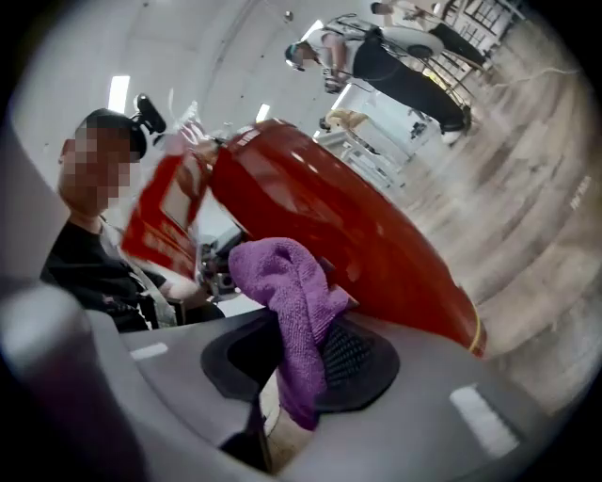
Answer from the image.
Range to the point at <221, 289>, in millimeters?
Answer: 228 mm
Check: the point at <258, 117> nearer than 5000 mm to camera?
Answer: yes
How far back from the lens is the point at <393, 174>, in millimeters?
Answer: 1096 mm
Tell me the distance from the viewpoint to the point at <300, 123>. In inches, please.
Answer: 176.8 in
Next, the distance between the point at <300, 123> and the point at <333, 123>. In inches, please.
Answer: 153.3 in
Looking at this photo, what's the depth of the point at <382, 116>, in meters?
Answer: 2.873 m
